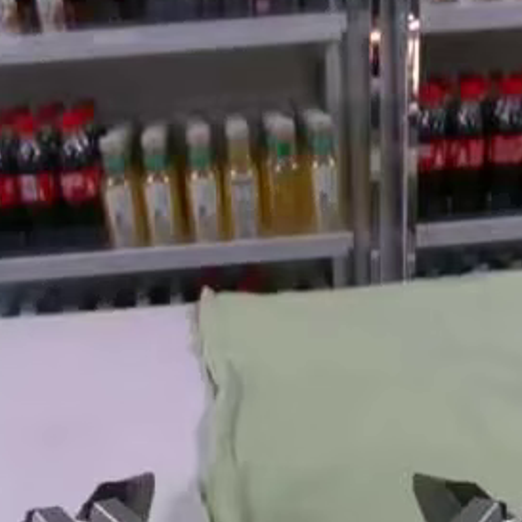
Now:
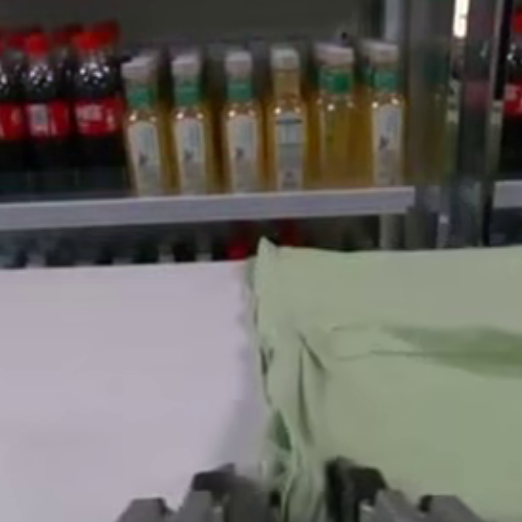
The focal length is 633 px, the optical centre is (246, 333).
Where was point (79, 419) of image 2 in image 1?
[80, 413]
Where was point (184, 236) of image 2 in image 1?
[159, 280]
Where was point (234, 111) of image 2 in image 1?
[195, 175]
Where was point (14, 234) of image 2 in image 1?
[8, 285]
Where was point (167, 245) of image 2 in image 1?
[144, 289]
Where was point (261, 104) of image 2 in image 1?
[218, 168]
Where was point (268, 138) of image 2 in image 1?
[226, 196]
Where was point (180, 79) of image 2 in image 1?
[149, 150]
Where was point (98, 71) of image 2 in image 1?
[79, 145]
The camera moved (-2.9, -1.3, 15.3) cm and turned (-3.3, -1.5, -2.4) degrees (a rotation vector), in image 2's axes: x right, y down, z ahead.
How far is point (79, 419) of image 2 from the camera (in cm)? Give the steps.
In image 1: (80, 413)
Lens distortion: small
With the camera's turn undone = (80, 413) rotated by (3.3, 1.5, 2.4) degrees = (96, 369)
Parallax in y = 369 - 419 = -50 px
Pixels from centre = 369 - 333 = 36 px
Depth = (focal length * move down - pixels from centre * move ahead) / parallax = (633 * (-1.3) - 36 * 15.3) / (-50) = (-822.9 - 550.8) / (-50) = -1373.7 / (-50) = 27.5 cm
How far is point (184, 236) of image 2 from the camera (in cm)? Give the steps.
In image 1: (159, 280)
Lens distortion: small
With the camera's turn undone = (159, 280) rotated by (3.3, 1.5, 2.4) degrees = (178, 240)
Parallax in x = 178 - 184 = -6 px, too small to triangulate
Depth ~ 123.1 cm
